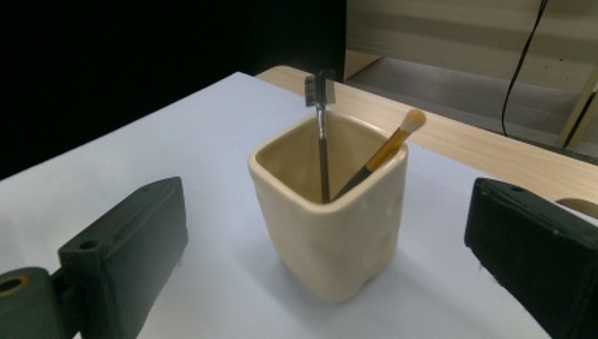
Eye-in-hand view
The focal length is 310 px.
**What's the camera's distance to the cup? Round it. Not visible? Then just say "skip".**
Roughly 16 cm.

**What's the z-distance of the point at (64,100) from the camera? Round it.**
68 cm.

